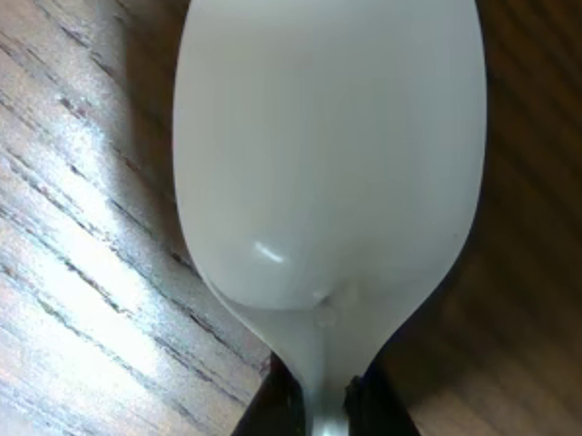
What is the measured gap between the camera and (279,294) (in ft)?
0.284

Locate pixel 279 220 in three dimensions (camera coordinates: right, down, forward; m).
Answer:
(-0.001, 0.000, 0.081)

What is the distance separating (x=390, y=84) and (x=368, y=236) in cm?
2.0

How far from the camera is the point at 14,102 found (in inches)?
3.03

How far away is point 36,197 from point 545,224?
6.7 cm

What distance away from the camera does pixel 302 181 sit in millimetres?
78

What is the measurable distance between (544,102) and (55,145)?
6.1 cm

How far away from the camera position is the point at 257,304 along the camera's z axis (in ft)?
0.287

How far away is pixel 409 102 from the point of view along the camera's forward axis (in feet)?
0.240

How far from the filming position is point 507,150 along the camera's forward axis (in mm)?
78

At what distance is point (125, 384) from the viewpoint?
3.83 inches

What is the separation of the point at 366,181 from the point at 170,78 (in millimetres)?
27

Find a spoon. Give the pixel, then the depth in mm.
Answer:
(329, 82), 72 mm

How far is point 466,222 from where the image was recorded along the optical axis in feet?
0.265

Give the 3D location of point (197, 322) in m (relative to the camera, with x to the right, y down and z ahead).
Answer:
(-0.013, 0.015, 0.092)
